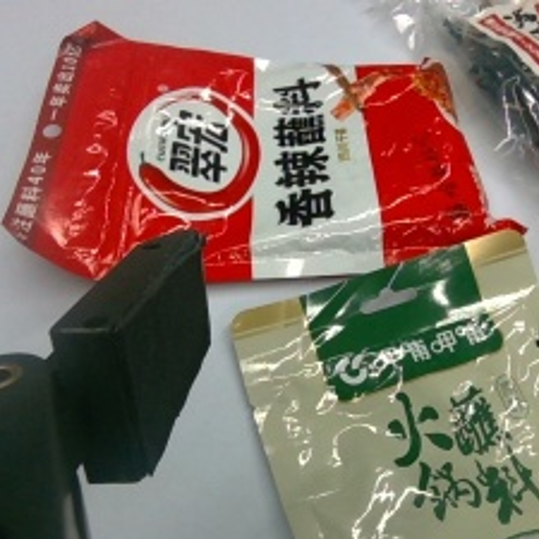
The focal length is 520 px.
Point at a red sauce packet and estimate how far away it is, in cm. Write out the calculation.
Position in the image: (300, 161)
Edge pixels: (32, 142), (481, 196)
Span in pixels = √((481 - 32)² + (196 - 142)²) = 452 px
Real span ≈ 20.7 cm
Distance = focal length · real span / span in pixels = 520 · 20.7 / 452 = 23.8 cm
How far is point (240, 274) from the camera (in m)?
0.223
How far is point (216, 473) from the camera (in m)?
0.181
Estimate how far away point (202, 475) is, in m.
0.180
